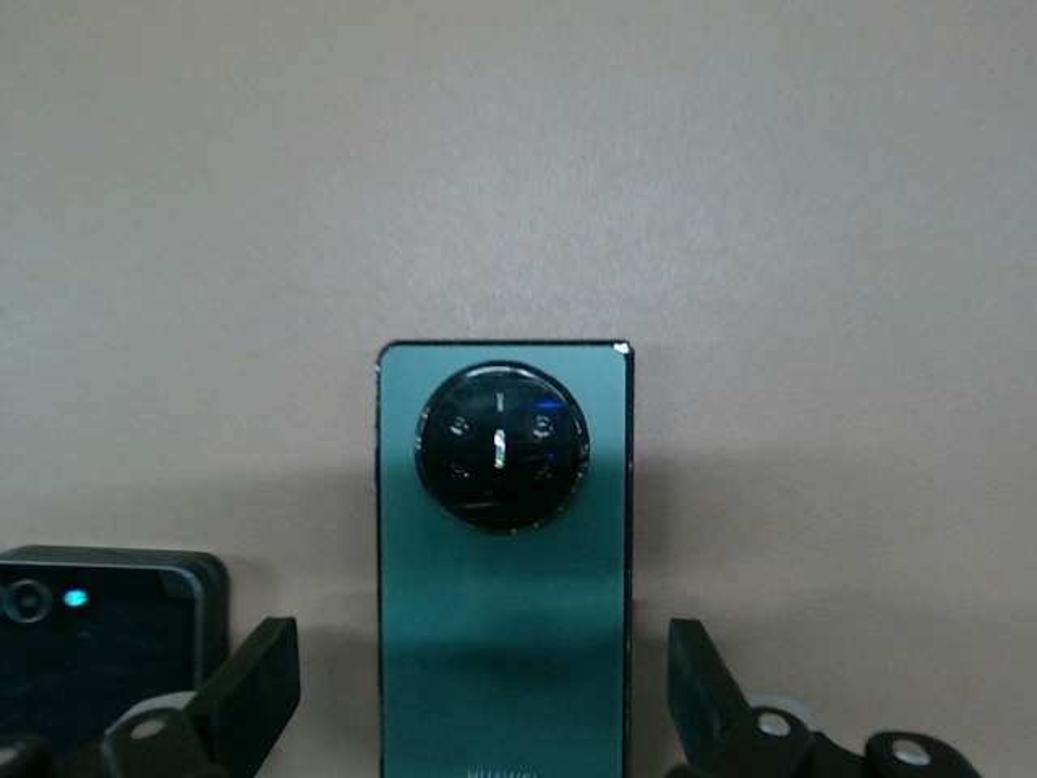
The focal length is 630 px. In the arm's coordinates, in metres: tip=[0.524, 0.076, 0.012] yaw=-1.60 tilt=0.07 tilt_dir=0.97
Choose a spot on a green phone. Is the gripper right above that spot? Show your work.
Green phone: pixel (503, 568)
Spot straight below the gripper: (486, 626)
Offset right in the picture ≈ 0.006 m
Offset up in the picture ≈ 0.016 m
Picture right, in the arm's axes = (cos(yaw), sin(yaw)) = (cos(-1.60), sin(-1.60)) = (-0.029, -1.000)
Picture up, in the arm's axes = (-sin(yaw), cos(yaw)) = (1.000, -0.029)
Move = offset right × picture right + offset up × picture up = 0.006 × (-0.029, -1.000) + 0.016 × (1.000, -0.029) = (0.016, -0.006) m
New position = tip + move = (0.524, 0.076) + (0.016, -0.006) = (0.540, 0.070) m
Distance to move = √(0.016² + (-0.006)²) = 0.017 m
Lined up (within 0.02 m)? 0.017 < 0.02, so yes
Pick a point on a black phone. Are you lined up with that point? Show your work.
Black phone: pixel (94, 645)
Spot straight below the gripper: (486, 626)
Offset right in the picture ≈ -0.111 m
Offset up in the picture ≈ -0.007 m
Picture right, in the arm's axes = (cos(yaw), sin(yaw)) = (cos(-1.60), sin(-1.60)) = (-0.029, -1.000)
Picture up, in the arm's axes = (-sin(yaw), cos(yaw)) = (1.000, -0.029)
Move = offset right × picture right + offset up × picture up = -0.111 × (-0.029, -1.000) + (-0.007) × (1.000, -0.029) = (-0.004, 0.111) m
New position = tip + move = (0.524, 0.076) + (-0.004, 0.111) = (0.520, 0.187) m
Distance to move = √((-0.004)² + 0.111²) = 0.111 m
Lined up (within 0.02 m)? 0.111 ≥ 0.02, so no
